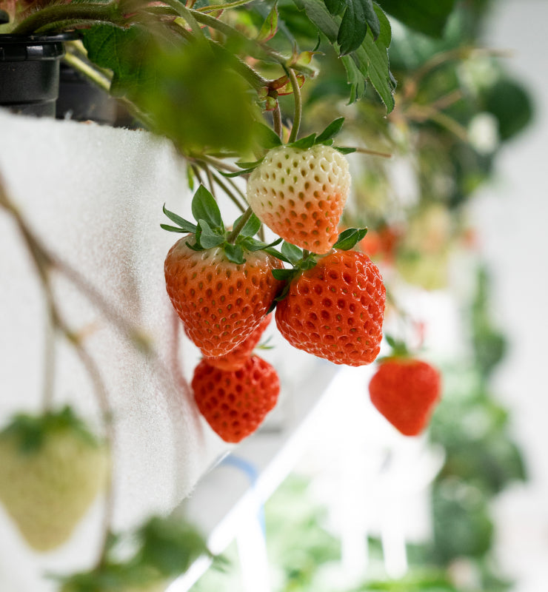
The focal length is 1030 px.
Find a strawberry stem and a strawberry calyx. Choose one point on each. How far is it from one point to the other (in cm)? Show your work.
Strawberry stem: pixel (296, 105), depth ≈ 30.4 cm
Strawberry calyx: pixel (302, 143), depth ≈ 31.1 cm
Gap in the image plane ≈ 1.0 cm
Depth gap = 31.1 - 30.4 = 0.7 cm
Straight-line distance = √(gap in the image plane² + depth gap²) = √(1.0² + 0.7²) = 1.2 cm
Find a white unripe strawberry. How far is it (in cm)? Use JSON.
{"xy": [301, 194], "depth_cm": 30.9}
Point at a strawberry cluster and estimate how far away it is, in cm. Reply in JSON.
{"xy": [273, 279], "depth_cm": 33.6}
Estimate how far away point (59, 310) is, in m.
0.29
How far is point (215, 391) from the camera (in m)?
0.38
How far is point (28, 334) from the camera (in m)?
0.28
